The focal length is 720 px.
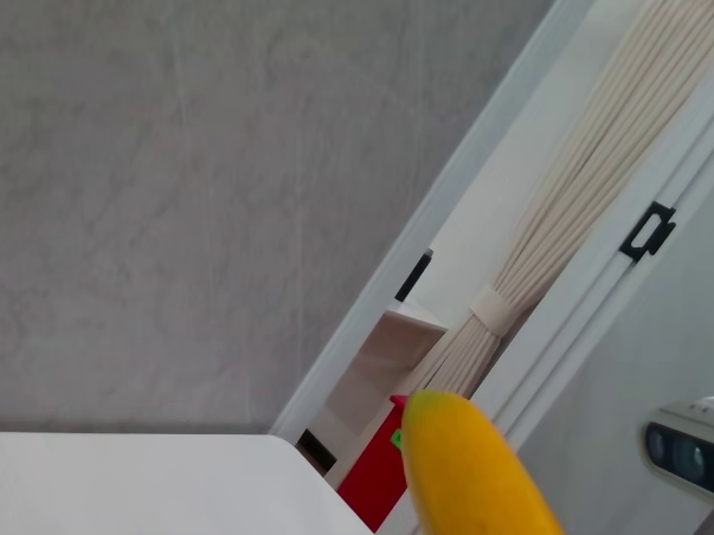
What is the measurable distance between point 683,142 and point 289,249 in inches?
40.99

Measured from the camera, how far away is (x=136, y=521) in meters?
0.542

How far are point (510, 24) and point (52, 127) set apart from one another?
44.7 centimetres

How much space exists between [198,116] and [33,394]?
25.2cm

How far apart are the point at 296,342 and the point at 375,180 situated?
0.645 feet

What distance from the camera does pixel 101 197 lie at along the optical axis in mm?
500

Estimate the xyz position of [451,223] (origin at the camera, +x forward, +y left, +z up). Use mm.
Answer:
(2262, -297, 139)

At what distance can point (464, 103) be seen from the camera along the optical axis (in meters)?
0.725

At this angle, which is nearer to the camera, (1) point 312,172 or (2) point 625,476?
(1) point 312,172

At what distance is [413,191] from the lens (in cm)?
75.3

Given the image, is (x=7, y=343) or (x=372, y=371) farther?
(x=372, y=371)

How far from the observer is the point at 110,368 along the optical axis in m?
0.602

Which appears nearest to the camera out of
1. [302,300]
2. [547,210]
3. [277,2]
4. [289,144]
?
[277,2]

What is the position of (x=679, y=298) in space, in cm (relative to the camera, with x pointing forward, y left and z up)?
(148.3, -65.2, -6.4)

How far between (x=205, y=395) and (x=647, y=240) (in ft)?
3.431

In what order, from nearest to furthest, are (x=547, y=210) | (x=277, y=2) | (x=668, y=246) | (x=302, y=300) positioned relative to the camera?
(x=277, y=2) < (x=302, y=300) < (x=668, y=246) < (x=547, y=210)

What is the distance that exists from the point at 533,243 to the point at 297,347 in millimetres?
1365

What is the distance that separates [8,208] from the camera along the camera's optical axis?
459 mm

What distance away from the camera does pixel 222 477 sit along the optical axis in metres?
0.672

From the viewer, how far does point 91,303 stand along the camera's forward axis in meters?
0.548

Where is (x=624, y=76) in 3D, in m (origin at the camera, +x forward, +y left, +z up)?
(1.934, -0.706, 0.506)

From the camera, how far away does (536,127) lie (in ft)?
6.956
